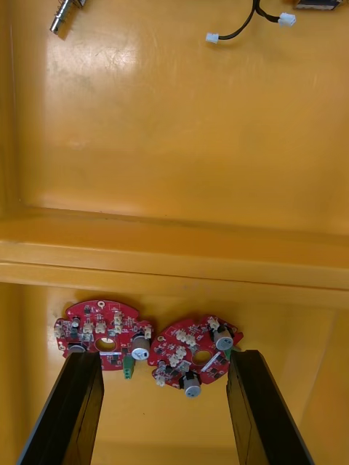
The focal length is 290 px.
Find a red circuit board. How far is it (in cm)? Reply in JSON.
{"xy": [112, 330], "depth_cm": 25.8}
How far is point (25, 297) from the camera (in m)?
0.264
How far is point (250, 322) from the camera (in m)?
0.274
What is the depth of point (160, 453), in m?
0.324
